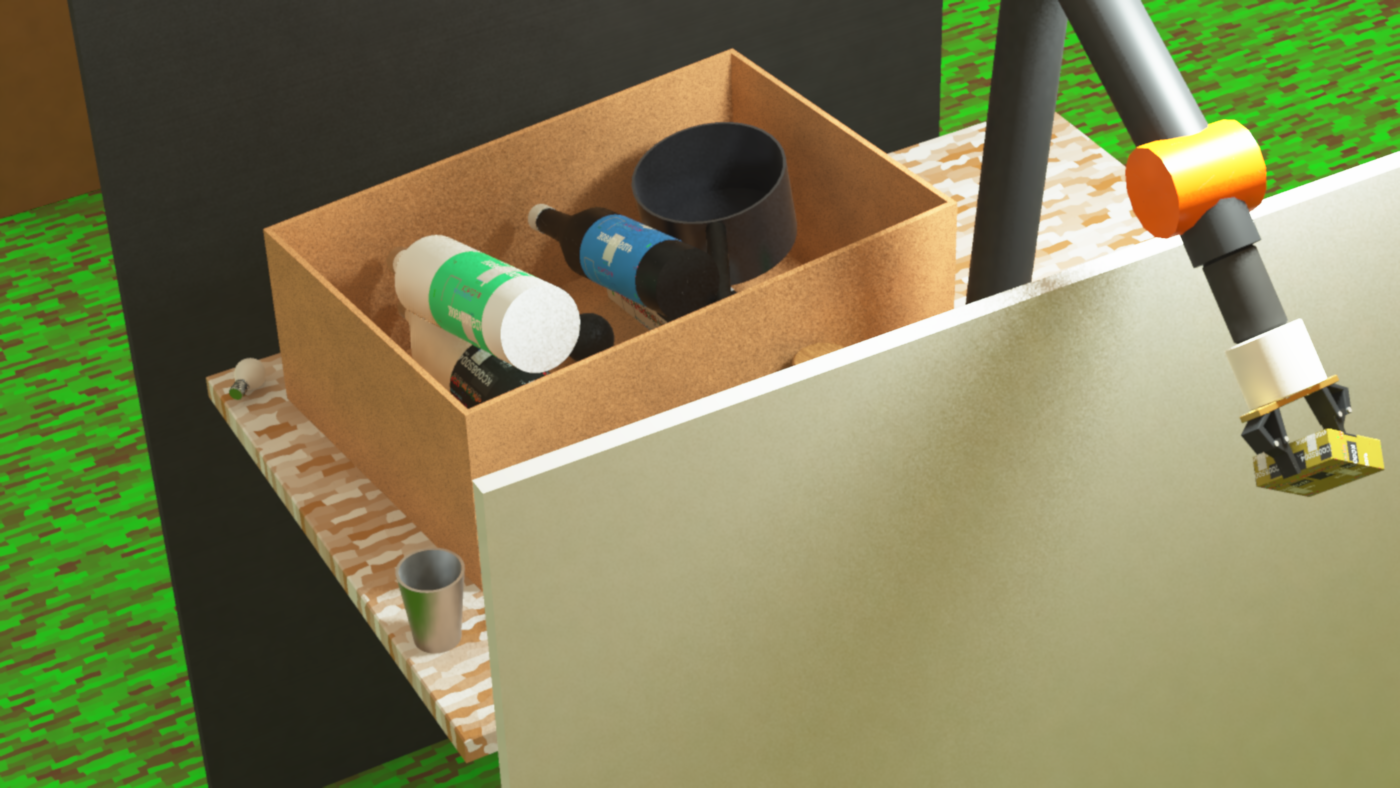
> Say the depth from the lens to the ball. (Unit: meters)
3.14m
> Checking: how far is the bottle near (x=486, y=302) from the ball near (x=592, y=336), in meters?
0.31m
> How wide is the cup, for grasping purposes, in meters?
0.06m
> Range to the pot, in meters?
3.26m
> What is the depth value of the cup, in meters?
2.76m
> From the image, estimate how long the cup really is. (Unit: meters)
0.10m
